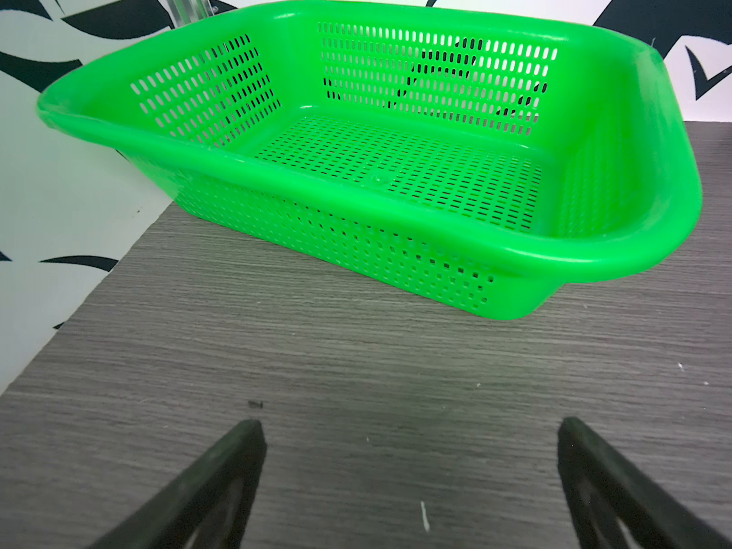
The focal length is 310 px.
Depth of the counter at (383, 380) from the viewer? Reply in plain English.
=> Roughly 17.7 cm from the viewpoint.
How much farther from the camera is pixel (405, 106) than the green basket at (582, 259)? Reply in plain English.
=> Looks like 24.4 cm.
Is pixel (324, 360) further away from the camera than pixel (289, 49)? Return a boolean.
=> false
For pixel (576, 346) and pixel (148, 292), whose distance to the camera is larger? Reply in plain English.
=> pixel (148, 292)
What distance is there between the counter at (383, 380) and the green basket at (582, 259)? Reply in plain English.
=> 12.1 cm
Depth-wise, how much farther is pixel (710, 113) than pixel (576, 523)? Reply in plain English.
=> Roughly 24.0 cm farther from the camera.
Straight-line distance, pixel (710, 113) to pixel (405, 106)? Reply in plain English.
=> Around 38.4 cm.
